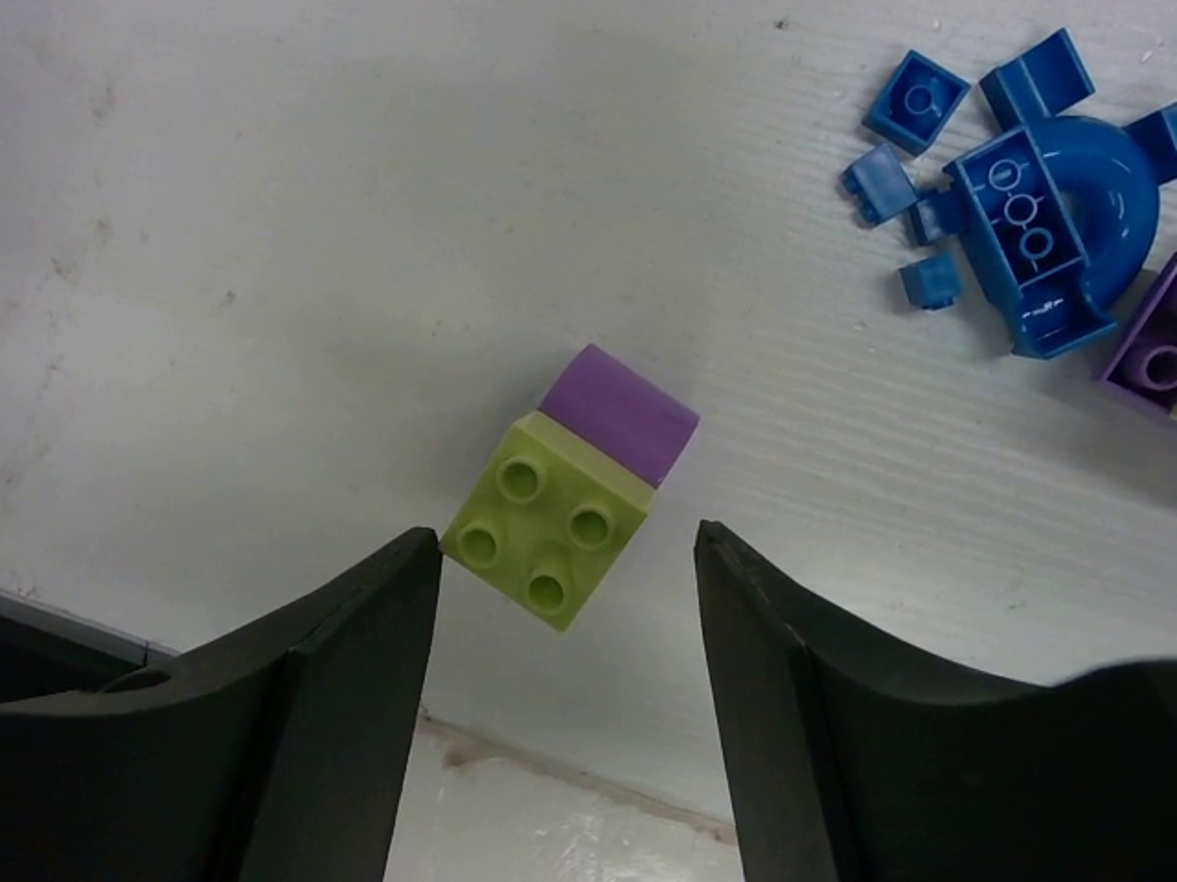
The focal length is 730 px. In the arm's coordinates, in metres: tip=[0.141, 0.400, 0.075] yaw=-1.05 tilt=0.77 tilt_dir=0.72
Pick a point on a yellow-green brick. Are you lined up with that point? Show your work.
Yellow-green brick: pixel (554, 509)
Where the gripper would land, going straight down: (566, 540)
Offset right in the image ≈ 0.000 m
Offset up in the image ≈ 0.008 m
Image right, in the arm's axes = (cos(yaw), sin(yaw)) = (cos(-1.05), sin(-1.05)) = (0.498, -0.867)
Image up, in the arm's axes = (-sin(yaw), cos(yaw)) = (0.867, 0.498)
Move = offset right · image right + offset up · image up = 0.000 · (0.498, -0.867) + 0.008 · (0.867, 0.498) = (0.007, 0.004) m
Goal = tip + move = (0.141, 0.400) + (0.007, 0.004) = (0.148, 0.404) m
Length of the move = √(0.007² + 0.004²) = 0.008 m
Lined up (within 0.02 m)? 0.008 < 0.02, so yes
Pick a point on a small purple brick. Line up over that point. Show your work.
Small purple brick: pixel (598, 399)
Where the gripper would land, going straight down: (566, 540)
Offset right in the image ≈ 0.006 m
Offset up in the image ≈ 0.028 m
Image right, in the arm's axes = (cos(yaw), sin(yaw)) = (cos(-1.05), sin(-1.05)) = (0.498, -0.867)
Image up, in the arm's axes = (-sin(yaw), cos(yaw)) = (0.867, 0.498)
Move = offset right · image right + offset up · image up = 0.006 · (0.498, -0.867) + 0.028 · (0.867, 0.498) = (0.027, 0.009) m
Goal = tip + move = (0.141, 0.400) + (0.027, 0.009) = (0.168, 0.409) m
Length of the move = √(0.027² + 0.009²) = 0.028 m
Lined up to begin with (within 0.02 m)? 0.028 ≥ 0.02, so no
